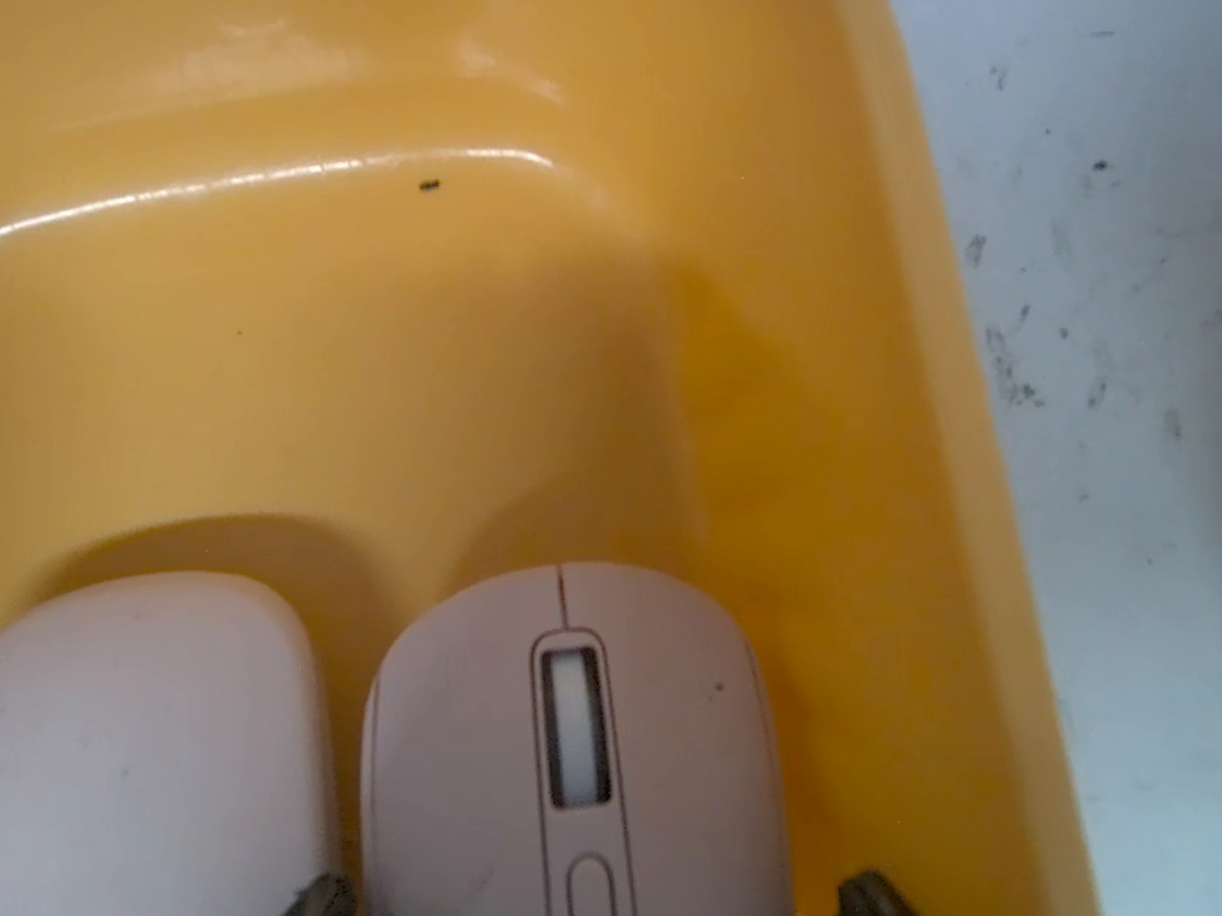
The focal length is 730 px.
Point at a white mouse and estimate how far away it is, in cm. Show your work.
Position in the image: (580, 903)
Edges: (366, 868), (786, 856)
Size in the image = sqrt((786 - 366)^2 + (868 - 856)^2) = 420 px
Actual size: about 5.3 cm
Distance = focal length * actual size / size in the image = 730 * 5.3 / 420 = 9.2 cm
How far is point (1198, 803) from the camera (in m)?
0.133
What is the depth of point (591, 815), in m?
0.089
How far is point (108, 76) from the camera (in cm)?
10.7
